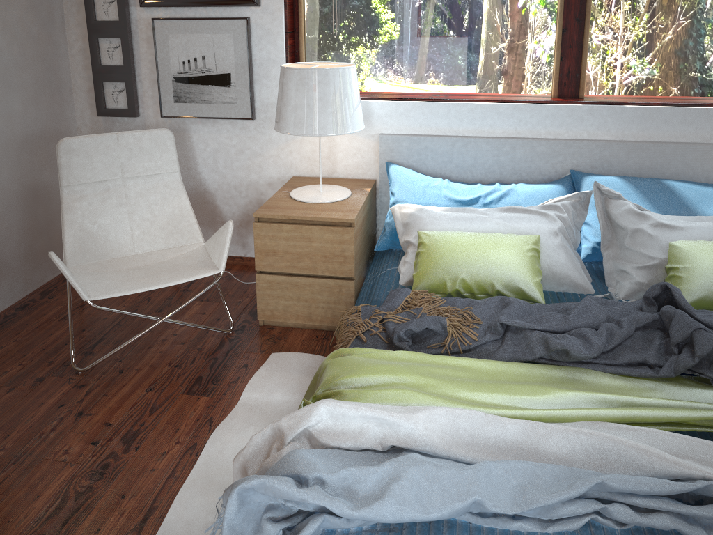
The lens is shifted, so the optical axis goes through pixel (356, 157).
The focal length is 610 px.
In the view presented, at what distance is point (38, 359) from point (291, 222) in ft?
3.67

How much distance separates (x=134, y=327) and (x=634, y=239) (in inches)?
82.2

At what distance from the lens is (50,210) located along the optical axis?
309cm

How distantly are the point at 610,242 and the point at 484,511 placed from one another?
1434 millimetres

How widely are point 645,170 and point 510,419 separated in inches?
68.1

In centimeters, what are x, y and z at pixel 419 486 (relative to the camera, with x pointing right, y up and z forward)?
(13, -67, 123)

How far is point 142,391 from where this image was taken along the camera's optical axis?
7.17 feet

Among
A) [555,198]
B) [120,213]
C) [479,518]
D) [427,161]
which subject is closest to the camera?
[479,518]

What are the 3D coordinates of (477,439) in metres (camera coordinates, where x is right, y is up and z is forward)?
(0.28, -0.66, 1.41)

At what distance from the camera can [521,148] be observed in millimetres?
2848

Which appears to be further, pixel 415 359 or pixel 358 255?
pixel 358 255

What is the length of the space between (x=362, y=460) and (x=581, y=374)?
660mm

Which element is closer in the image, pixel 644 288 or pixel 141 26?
pixel 644 288

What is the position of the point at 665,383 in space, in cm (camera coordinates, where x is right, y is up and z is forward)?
(80, -59, 158)

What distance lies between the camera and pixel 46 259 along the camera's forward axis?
307 centimetres

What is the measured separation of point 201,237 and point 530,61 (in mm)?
1758

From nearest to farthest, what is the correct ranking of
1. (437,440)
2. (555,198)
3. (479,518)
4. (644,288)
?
(479,518) → (437,440) → (644,288) → (555,198)

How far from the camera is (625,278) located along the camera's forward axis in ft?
7.37

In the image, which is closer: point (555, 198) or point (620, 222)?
point (620, 222)

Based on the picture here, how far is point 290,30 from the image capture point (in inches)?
119

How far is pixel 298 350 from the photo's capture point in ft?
8.03

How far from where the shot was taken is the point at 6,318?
107 inches

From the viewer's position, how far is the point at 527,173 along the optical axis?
9.41ft
